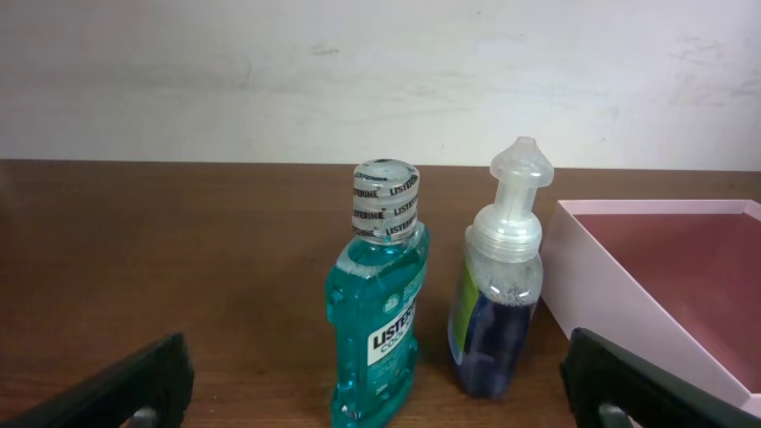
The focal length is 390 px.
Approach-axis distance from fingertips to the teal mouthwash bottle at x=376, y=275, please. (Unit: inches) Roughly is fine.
3 inches.
